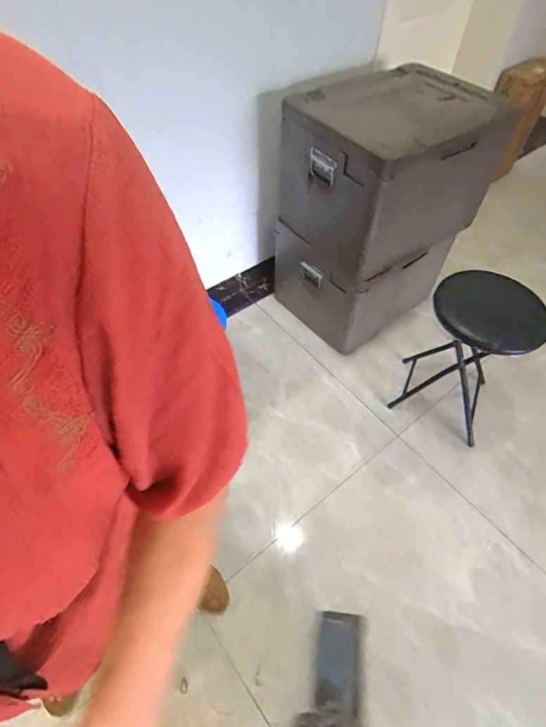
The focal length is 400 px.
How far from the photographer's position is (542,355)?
1.529 metres

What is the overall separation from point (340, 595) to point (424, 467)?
464 mm

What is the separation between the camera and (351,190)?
1.054m

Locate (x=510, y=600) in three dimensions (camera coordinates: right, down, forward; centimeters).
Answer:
(61.2, 61.0, 104.1)

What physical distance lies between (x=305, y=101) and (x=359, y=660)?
1486mm

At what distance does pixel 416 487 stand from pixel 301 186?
99.2cm

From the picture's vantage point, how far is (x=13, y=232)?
0.149 metres

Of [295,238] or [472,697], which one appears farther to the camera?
[295,238]

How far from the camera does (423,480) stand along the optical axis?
4.129 ft

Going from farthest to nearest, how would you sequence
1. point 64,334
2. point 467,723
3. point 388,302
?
point 388,302
point 467,723
point 64,334

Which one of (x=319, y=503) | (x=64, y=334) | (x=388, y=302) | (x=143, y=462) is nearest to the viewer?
(x=64, y=334)

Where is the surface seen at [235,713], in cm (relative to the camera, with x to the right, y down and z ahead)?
(-8.6, 80.2, 92.3)

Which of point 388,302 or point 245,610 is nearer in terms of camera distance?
point 245,610

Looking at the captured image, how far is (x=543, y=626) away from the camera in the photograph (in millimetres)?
1007

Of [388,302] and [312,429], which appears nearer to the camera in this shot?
[312,429]

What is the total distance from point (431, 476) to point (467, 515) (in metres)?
0.143

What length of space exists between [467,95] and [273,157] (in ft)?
1.899

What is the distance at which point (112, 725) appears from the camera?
11.09 inches

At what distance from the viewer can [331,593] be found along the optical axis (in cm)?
107.1

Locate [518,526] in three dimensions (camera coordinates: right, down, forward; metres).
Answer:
(0.711, 0.473, 1.168)

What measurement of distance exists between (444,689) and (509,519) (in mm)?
488

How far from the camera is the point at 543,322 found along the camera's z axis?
3.320ft

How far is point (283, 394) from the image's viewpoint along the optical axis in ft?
4.665
